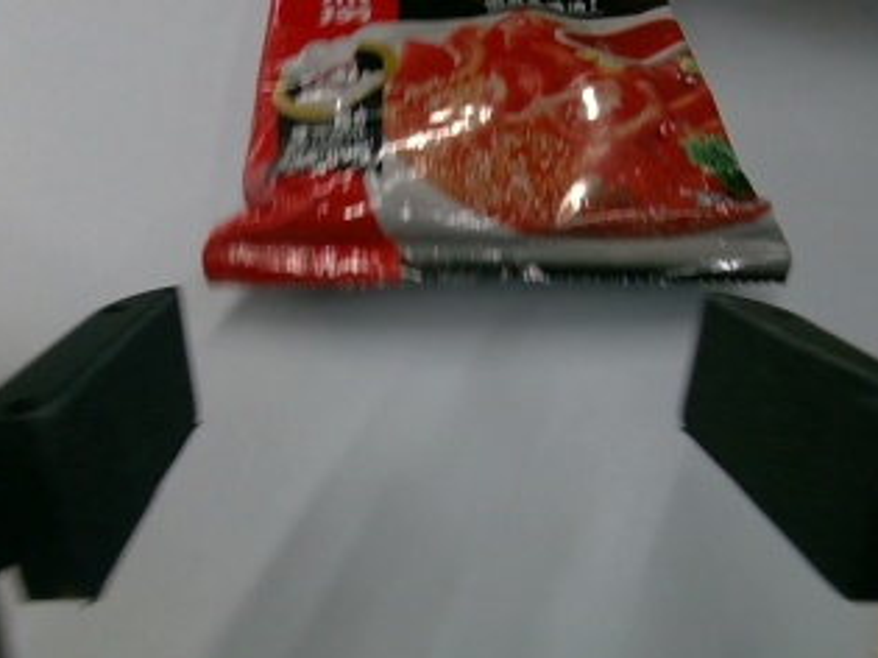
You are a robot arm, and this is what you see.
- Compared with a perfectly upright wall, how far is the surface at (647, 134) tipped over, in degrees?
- 80 degrees
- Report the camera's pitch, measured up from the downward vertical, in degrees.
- 35 degrees
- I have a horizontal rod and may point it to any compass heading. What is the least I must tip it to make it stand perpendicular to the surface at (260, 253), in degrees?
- 55 degrees
